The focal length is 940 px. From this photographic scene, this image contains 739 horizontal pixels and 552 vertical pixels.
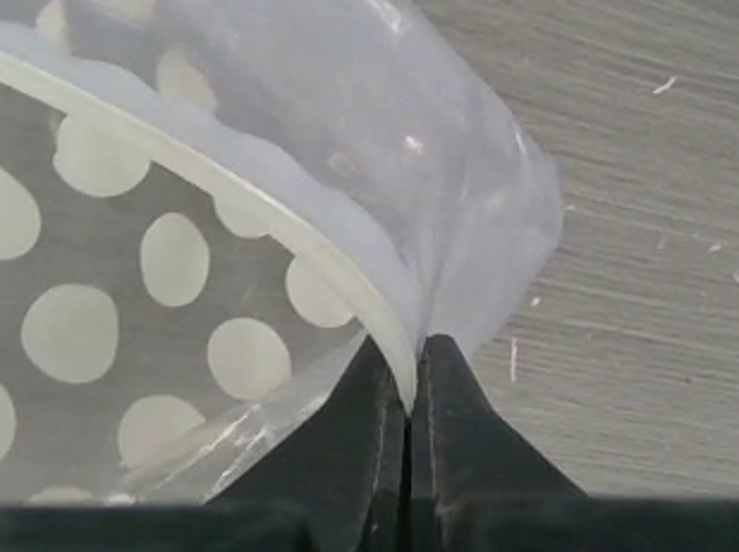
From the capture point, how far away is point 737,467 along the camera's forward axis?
384 mm

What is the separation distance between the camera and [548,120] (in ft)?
1.242

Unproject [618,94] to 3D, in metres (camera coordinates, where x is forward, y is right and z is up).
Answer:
(0.388, 0.105, 0.077)

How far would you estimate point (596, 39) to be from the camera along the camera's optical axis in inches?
15.27

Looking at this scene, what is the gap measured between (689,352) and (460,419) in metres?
0.305

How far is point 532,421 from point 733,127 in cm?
15.8

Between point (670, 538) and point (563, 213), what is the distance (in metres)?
0.351

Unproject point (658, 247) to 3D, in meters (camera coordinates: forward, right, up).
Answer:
(0.386, 0.121, 0.012)

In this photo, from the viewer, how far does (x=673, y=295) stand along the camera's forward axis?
1.263 ft

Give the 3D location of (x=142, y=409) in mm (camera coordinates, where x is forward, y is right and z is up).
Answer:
(223, -53, -31)

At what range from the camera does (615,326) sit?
377 mm

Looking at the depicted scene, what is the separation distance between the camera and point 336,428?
103 mm

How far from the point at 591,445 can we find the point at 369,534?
309mm

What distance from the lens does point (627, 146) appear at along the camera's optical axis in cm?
38.7

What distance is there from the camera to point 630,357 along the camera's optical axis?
0.377m

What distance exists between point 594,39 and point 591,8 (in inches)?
0.54

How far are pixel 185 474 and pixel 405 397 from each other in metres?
0.115

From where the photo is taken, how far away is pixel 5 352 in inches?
8.72

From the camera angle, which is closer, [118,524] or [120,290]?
[118,524]
